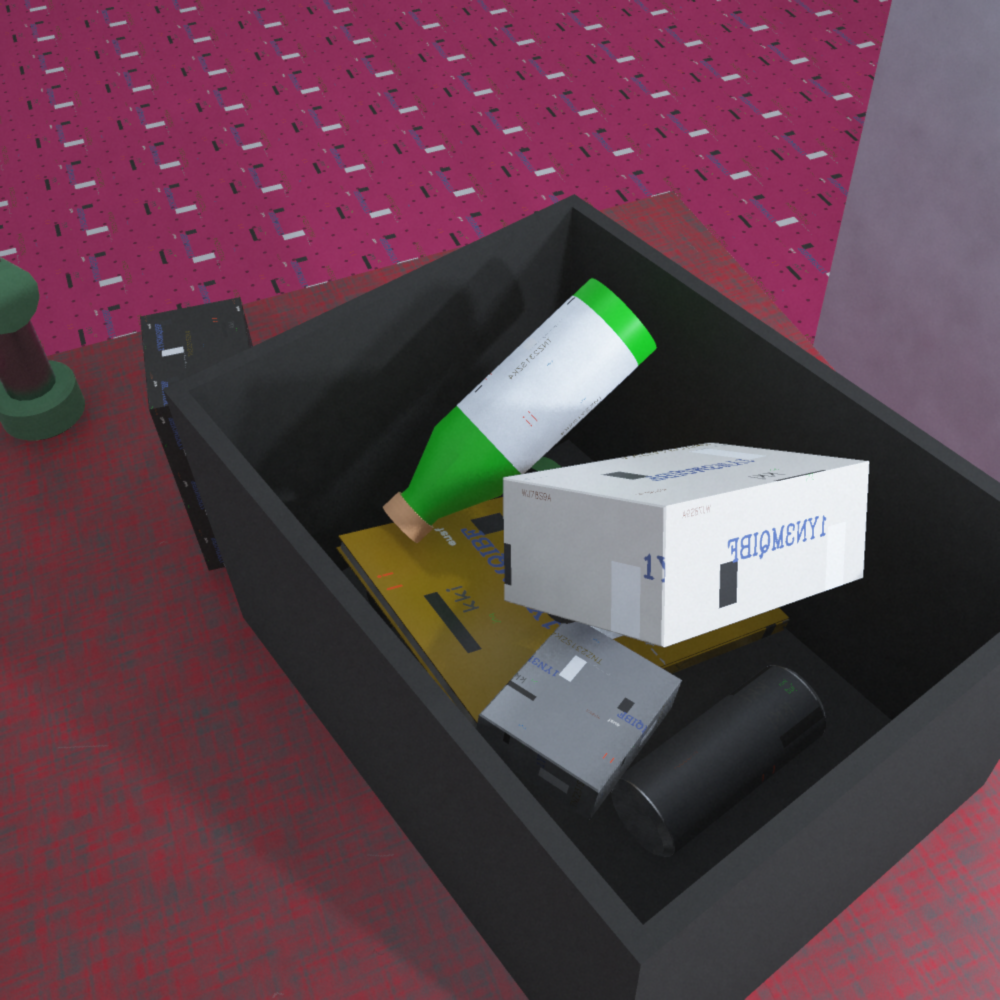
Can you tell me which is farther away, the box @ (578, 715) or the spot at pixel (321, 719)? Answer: spot at pixel (321, 719)
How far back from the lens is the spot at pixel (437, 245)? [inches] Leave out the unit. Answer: 86.2
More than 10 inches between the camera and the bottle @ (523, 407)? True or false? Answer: true
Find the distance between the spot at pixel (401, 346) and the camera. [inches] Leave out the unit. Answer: 28.1
